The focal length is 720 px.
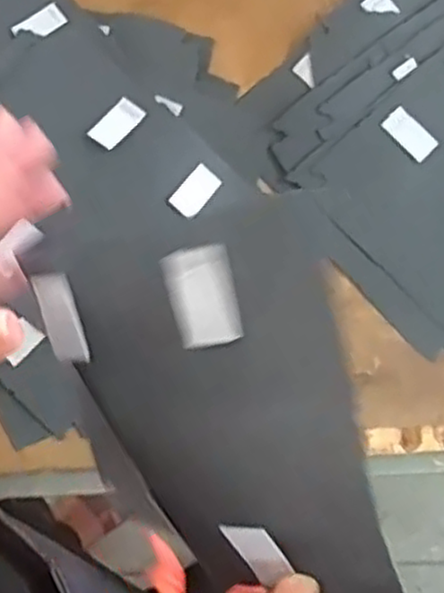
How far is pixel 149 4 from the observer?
0.525 meters

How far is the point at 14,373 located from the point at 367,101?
30.2 centimetres

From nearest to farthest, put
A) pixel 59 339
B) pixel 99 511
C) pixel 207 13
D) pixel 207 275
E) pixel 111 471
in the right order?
pixel 207 275 → pixel 59 339 → pixel 111 471 → pixel 207 13 → pixel 99 511

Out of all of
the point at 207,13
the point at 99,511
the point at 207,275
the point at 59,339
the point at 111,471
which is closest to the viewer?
the point at 207,275

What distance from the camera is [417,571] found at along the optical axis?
1257 millimetres

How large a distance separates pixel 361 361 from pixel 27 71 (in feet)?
0.988

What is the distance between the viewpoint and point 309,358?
0.874ft

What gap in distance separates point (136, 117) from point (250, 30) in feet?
0.393

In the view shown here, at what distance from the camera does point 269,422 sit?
0.885 ft

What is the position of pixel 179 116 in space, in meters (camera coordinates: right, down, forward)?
(-0.029, -0.125, 0.494)

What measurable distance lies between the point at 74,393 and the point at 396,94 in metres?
0.300

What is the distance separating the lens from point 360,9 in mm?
511

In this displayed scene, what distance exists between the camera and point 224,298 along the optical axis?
272 millimetres

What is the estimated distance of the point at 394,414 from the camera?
0.482 m

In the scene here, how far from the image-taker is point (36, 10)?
0.510m

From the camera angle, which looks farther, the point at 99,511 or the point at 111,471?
the point at 99,511

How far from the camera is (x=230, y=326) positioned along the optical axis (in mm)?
274

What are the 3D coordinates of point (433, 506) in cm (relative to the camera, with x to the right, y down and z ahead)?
(36.3, 35.9, 126.2)

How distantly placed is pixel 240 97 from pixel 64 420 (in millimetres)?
255

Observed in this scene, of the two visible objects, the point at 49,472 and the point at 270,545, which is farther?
the point at 49,472

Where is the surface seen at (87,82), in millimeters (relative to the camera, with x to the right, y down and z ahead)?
(-92, -145, 481)

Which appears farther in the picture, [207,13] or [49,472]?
[207,13]

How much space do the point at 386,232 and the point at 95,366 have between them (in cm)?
26.3
